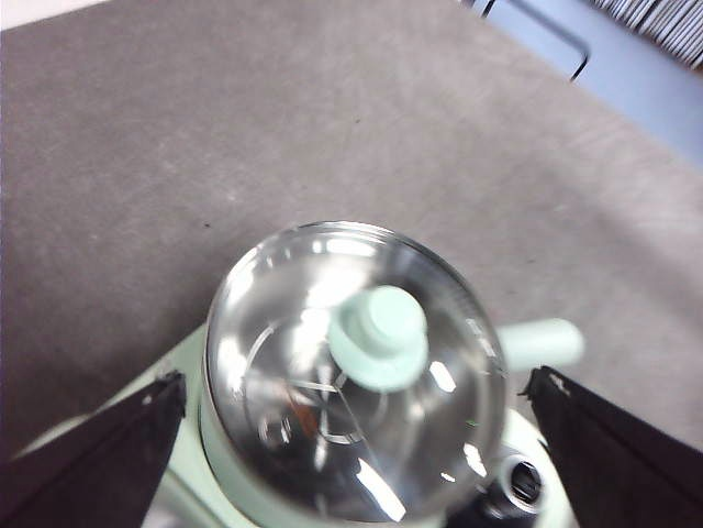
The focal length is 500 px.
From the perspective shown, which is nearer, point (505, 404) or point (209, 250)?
point (505, 404)

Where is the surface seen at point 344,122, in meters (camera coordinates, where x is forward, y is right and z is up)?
(0.554, -0.017, 0.158)

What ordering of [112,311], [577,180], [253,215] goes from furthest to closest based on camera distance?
[577,180] → [253,215] → [112,311]

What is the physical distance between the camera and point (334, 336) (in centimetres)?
23.3

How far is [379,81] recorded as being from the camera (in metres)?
0.61

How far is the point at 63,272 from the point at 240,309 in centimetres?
20.0

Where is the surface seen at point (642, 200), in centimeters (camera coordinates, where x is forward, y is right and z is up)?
(63.7, 35.8, 8.1)

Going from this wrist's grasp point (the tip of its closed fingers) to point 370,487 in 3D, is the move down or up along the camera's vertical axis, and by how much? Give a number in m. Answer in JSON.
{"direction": "down", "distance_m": 0.081}

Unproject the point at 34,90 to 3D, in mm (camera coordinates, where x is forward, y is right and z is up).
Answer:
(458, -298, 159)

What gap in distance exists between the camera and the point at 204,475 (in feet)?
0.95

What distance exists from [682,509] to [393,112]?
22.05 inches

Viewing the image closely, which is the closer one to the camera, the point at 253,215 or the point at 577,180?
the point at 253,215

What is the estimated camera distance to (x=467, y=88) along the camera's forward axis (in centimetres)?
66.0

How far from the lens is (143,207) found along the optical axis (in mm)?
426

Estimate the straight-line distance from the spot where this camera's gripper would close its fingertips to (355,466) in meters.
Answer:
0.15

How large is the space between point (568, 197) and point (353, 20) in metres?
0.36

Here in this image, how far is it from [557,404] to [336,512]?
149 millimetres

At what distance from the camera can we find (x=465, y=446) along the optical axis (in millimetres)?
260

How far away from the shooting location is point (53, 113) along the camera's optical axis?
45.1 cm

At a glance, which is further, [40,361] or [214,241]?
[214,241]

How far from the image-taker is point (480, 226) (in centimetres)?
53.1

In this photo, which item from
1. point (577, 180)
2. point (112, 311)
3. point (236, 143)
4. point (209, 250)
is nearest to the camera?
point (112, 311)

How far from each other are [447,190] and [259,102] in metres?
0.22

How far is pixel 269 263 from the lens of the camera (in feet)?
0.90

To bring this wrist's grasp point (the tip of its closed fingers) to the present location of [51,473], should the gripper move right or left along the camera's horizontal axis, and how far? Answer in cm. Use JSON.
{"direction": "left", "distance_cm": 5.0}

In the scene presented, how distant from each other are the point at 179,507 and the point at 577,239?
475 millimetres

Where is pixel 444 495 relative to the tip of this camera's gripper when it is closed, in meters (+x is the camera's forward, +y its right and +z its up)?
(0.126, 0.041, -0.085)
